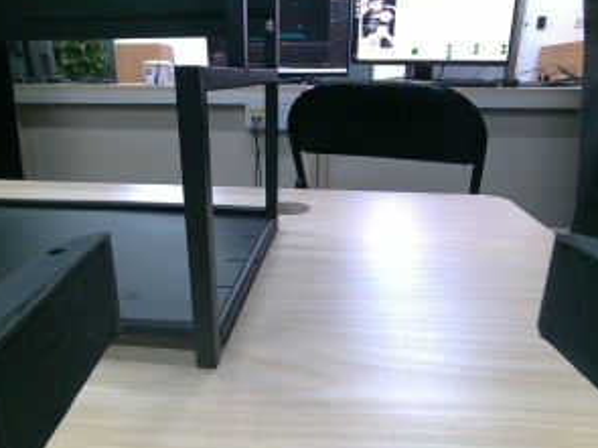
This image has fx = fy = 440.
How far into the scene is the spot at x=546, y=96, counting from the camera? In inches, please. 57.4 in
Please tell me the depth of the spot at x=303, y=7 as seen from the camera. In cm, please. 182.2 cm
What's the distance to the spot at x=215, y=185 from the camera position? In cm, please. 173.4 cm
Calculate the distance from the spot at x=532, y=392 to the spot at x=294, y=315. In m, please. 0.136 m
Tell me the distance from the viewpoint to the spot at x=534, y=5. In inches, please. 165.3 in
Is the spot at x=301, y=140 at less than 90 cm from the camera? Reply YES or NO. NO
